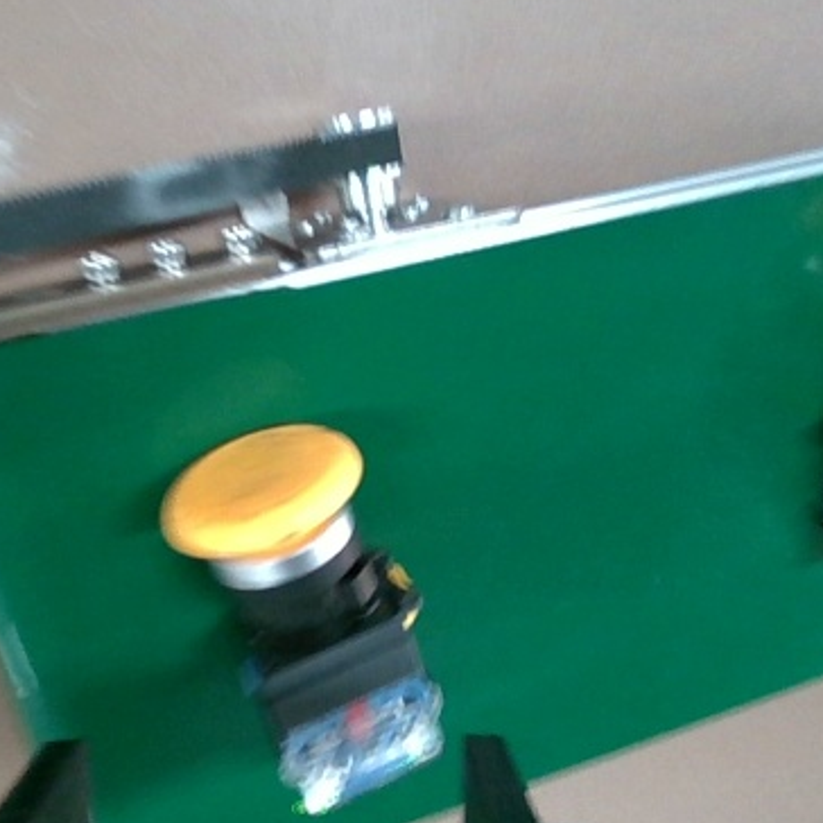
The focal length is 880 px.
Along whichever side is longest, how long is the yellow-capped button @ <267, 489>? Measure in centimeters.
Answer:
I'd guess 4.5 cm.
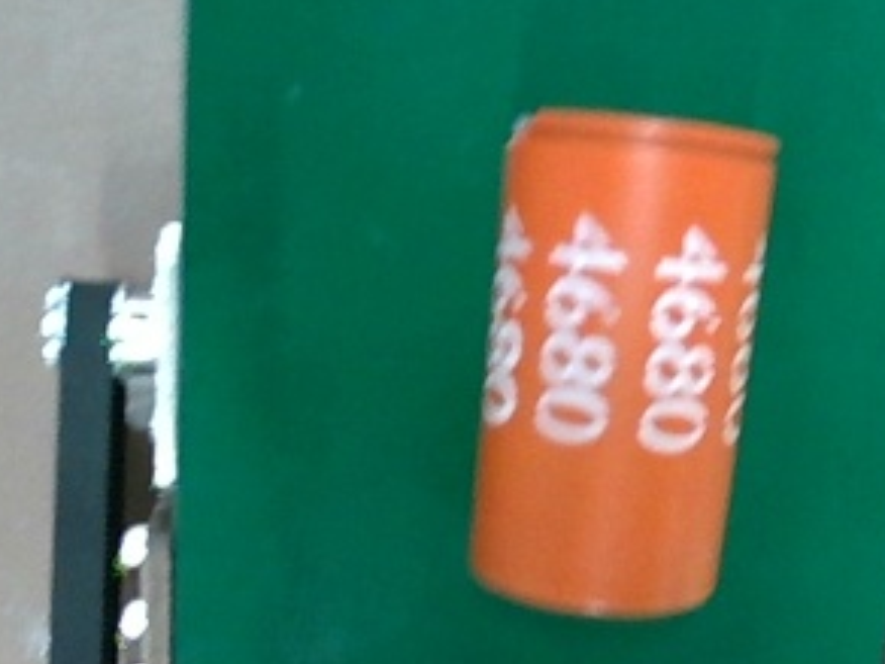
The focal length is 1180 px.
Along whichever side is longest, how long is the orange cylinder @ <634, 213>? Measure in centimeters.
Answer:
I'd guess 8.4 cm.
